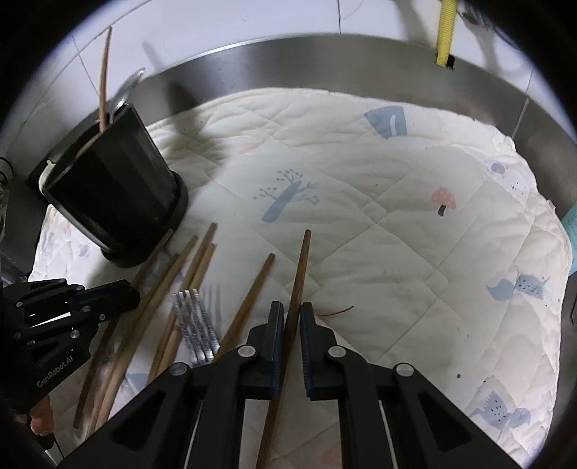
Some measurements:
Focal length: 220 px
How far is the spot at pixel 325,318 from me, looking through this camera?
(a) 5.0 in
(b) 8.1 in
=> a
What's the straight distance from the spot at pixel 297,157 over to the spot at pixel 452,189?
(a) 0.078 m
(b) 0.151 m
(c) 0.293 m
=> b
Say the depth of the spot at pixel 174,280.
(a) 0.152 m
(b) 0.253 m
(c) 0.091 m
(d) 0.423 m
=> a
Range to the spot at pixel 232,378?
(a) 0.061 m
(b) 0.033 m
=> a
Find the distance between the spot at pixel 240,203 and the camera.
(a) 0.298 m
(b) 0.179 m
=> b
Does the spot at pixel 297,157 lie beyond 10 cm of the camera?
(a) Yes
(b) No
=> a
